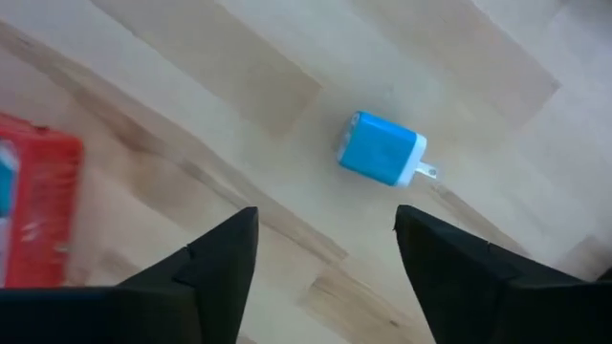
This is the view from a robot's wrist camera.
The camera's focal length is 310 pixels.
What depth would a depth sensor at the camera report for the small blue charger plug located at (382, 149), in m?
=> 0.169 m
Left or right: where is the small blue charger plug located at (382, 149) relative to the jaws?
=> Right
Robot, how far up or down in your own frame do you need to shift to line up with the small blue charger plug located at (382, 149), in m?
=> Up by 0.008 m
